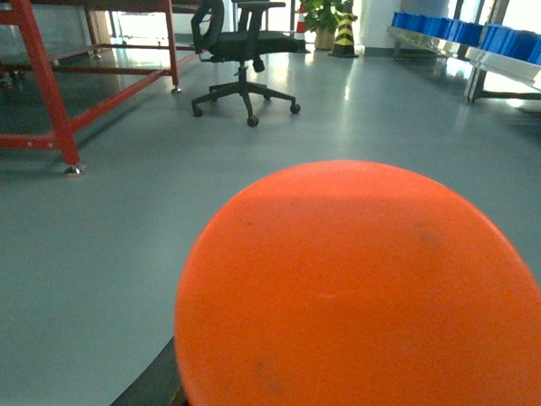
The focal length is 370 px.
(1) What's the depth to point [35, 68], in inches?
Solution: 51.2
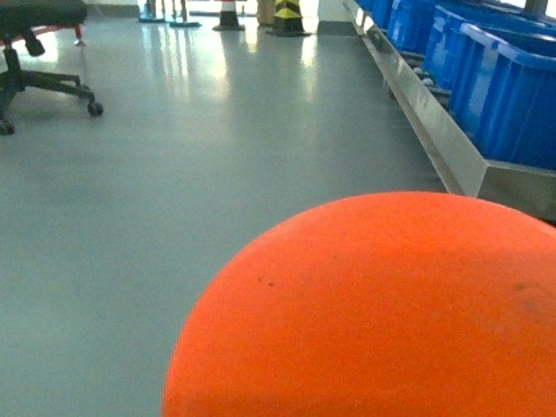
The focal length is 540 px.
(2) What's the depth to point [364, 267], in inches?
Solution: 2.9
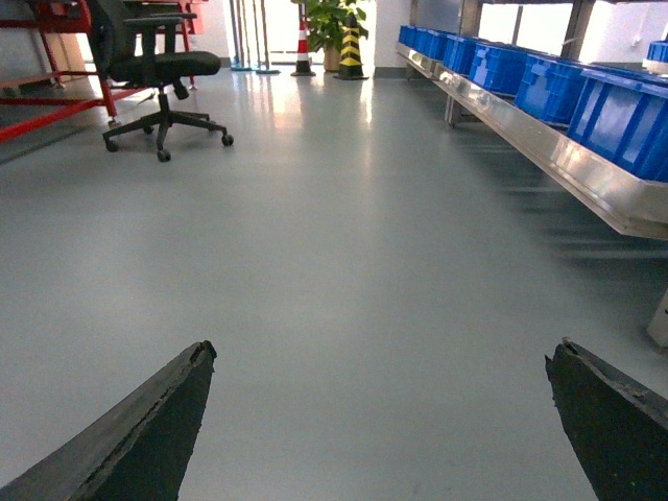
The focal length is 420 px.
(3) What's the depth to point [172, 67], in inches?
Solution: 77.9
